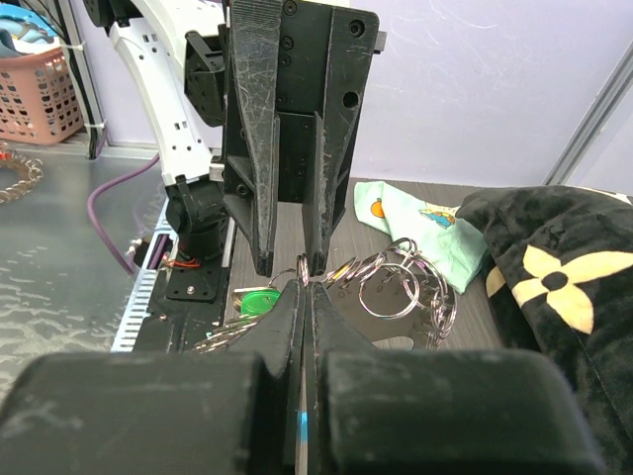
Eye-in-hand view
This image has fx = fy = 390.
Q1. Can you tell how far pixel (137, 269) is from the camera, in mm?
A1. Approximately 577 mm.

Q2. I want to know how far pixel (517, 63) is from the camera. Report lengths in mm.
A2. Roughly 733 mm from the viewpoint.

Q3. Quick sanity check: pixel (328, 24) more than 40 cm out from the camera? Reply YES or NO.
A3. NO

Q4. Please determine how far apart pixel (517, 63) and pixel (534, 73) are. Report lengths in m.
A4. Looks like 0.044 m.

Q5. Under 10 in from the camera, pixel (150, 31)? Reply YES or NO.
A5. NO

